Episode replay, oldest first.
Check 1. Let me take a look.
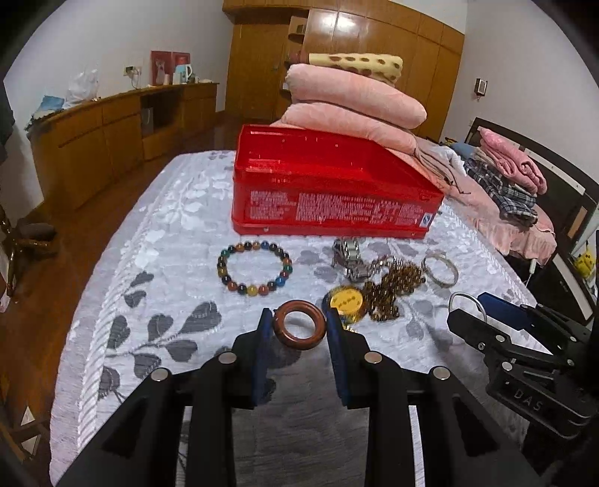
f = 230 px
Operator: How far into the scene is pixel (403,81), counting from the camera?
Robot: About 2.321 meters.
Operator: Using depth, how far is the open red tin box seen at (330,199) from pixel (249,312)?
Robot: About 0.126 meters, straight-line.
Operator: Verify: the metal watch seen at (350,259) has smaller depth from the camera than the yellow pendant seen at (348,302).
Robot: No
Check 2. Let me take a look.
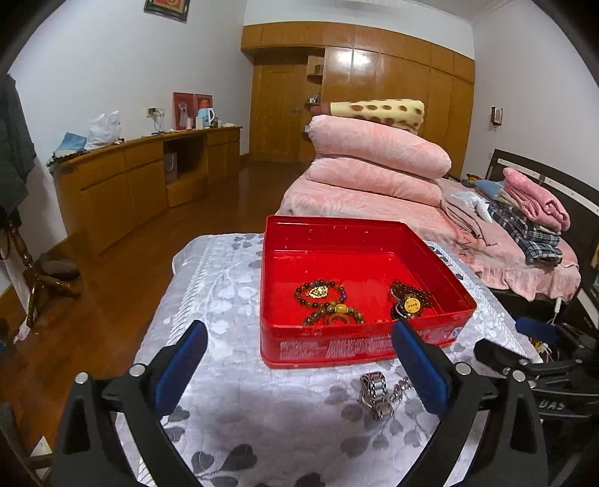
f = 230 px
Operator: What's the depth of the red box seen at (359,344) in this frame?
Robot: 0.198 meters from the camera.
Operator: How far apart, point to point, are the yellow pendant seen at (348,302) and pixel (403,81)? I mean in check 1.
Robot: About 3.598 meters apart.
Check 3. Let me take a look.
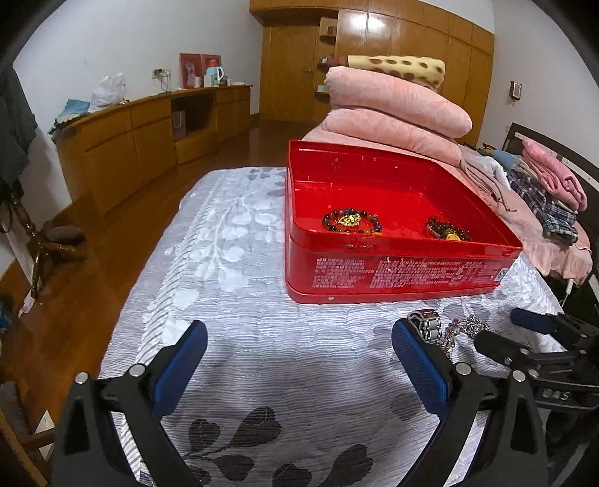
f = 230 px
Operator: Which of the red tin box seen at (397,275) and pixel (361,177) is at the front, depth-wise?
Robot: The red tin box seen at (397,275), I think.
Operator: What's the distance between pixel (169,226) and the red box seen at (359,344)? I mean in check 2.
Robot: About 1.602 meters, straight-line.
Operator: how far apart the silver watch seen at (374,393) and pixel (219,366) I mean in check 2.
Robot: That's roughly 0.153 meters.
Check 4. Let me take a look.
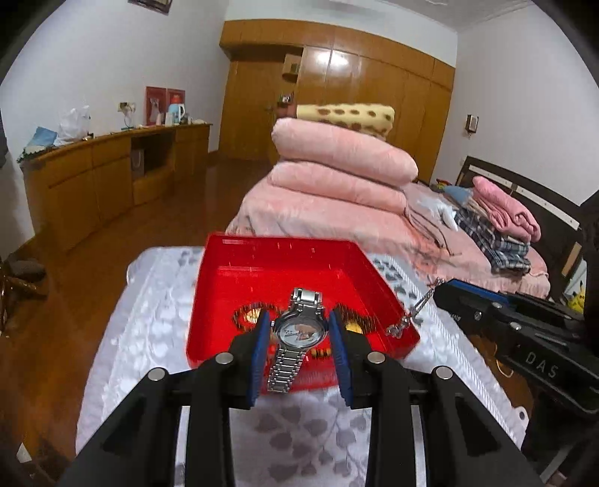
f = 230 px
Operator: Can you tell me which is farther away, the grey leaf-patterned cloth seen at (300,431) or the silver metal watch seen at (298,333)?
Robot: The grey leaf-patterned cloth, it's more distant.
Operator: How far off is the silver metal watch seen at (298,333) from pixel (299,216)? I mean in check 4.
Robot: I get 0.698 meters.
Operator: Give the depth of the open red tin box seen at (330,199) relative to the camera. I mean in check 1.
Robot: Maybe 0.211 meters.
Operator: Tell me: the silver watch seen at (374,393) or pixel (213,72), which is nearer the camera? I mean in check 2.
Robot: The silver watch seen at (374,393) is closest.
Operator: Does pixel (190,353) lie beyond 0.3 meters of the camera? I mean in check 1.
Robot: No
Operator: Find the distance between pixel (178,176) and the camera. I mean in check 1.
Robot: It's about 0.304 meters away.
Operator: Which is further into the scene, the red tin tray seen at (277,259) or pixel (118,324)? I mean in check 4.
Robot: Farther: the red tin tray seen at (277,259)
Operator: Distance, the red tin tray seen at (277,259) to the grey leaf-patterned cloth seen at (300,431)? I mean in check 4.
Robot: ~0.271 meters
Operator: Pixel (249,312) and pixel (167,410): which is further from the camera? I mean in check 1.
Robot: I'd go with pixel (249,312).
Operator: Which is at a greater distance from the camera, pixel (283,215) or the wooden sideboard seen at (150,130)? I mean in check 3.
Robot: That's the wooden sideboard seen at (150,130).
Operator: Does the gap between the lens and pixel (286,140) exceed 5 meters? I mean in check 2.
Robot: No
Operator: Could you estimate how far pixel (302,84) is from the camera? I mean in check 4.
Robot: About 2.557 meters.
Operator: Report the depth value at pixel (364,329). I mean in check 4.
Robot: The depth is 0.293 meters.
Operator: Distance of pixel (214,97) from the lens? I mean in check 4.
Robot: The camera is 2.830 meters from pixel (214,97).
